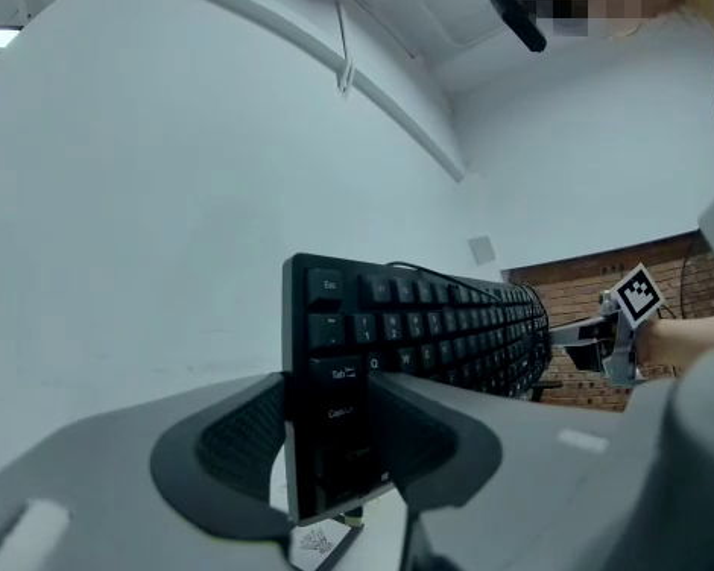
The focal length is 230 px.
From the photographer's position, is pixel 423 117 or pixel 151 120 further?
pixel 423 117

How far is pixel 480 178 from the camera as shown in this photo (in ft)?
5.521

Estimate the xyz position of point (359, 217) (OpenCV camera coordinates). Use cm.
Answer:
(0.9, -21.3, 70.4)

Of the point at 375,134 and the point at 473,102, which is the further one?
the point at 473,102

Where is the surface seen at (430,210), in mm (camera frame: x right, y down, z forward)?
(390, -386, 1141)

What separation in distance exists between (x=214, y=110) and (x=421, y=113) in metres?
1.293

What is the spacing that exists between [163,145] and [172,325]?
349 millimetres

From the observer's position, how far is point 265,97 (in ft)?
1.568

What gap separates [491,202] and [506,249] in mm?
394

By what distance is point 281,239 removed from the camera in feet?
1.628

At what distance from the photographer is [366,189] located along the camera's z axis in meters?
0.755

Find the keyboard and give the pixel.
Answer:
[424, 327]

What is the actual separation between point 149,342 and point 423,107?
1.790 metres

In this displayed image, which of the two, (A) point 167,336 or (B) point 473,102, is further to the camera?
(B) point 473,102

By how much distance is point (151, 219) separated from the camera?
296 millimetres

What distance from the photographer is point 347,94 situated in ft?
2.472

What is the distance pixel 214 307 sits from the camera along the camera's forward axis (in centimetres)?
37.7

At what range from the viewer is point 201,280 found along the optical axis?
36.2cm
